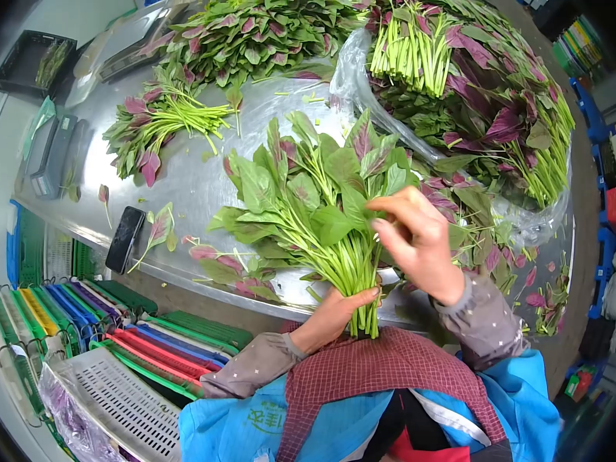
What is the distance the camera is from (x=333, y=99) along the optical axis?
450 mm

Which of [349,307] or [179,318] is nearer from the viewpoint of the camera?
[349,307]

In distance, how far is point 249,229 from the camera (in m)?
0.31

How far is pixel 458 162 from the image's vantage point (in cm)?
36.9

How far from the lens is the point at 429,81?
0.875ft

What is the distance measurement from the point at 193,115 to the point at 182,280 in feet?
1.20

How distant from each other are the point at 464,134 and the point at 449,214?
0.16 metres

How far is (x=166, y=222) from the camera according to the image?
464 millimetres

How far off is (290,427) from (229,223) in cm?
27.1

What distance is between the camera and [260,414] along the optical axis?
0.18 meters

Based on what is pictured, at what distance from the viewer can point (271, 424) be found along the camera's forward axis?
0.18 metres

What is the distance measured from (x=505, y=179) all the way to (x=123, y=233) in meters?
0.90

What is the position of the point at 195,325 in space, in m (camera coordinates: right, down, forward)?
(-0.593, 0.503, 1.080)

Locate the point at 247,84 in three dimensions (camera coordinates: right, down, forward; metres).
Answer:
(-0.142, -0.358, 0.479)

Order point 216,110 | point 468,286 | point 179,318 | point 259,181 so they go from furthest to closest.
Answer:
point 179,318 → point 216,110 → point 259,181 → point 468,286

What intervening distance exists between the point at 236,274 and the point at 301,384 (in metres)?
0.28

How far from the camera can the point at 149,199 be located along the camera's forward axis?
474 mm

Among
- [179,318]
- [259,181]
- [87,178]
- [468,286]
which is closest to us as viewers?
[468,286]

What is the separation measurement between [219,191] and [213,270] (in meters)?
0.17

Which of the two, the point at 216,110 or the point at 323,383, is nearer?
the point at 323,383

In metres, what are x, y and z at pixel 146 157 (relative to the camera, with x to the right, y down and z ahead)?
(-0.387, -0.181, 0.453)

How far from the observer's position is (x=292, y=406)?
0.634ft
